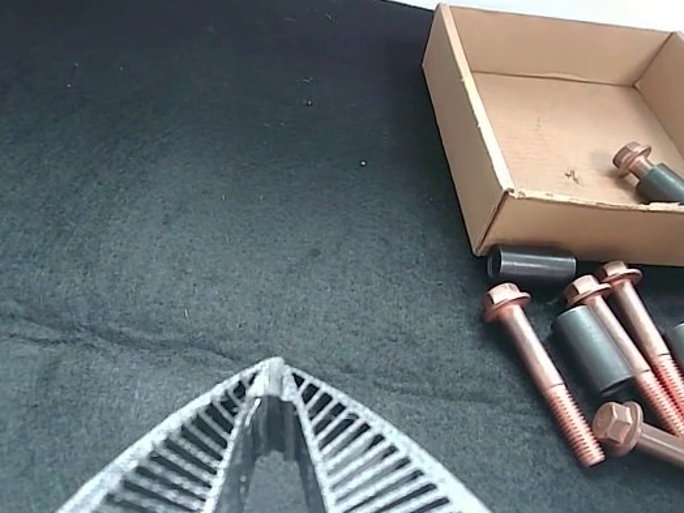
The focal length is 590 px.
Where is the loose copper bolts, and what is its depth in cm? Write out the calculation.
Location: (544, 372)
Edge pixels: (493, 289), (604, 458)
Span in the image = sqrt((604 - 493)^2 + (458 - 289)^2) = 202 px
Actual span ≈ 7.0 cm
Distance = focal length * actual span / span in the image = 590 * 7.0 / 202 = 20.4 cm
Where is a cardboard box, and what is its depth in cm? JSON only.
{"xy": [599, 229], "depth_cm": 25.3}
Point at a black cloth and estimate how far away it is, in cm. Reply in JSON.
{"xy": [118, 169], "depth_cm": 26.5}
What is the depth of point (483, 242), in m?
0.254
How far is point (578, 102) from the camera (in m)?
0.343
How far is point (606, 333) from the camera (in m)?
0.229
